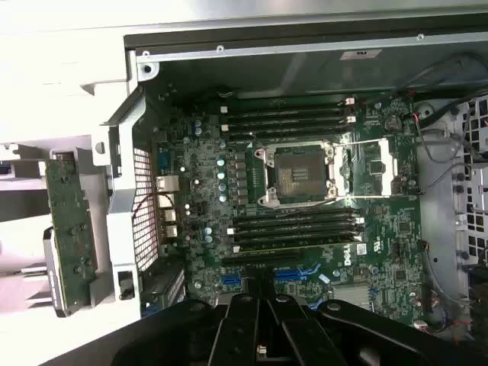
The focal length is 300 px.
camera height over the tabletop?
0.37 m
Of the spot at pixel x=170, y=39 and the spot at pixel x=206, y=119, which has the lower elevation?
the spot at pixel x=206, y=119
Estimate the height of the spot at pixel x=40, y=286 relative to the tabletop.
0.00 m
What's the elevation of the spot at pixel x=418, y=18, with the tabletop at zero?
0.16 m
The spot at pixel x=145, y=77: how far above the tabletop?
0.16 m
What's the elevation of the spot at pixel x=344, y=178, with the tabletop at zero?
0.02 m
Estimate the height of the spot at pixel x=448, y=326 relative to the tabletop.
0.00 m
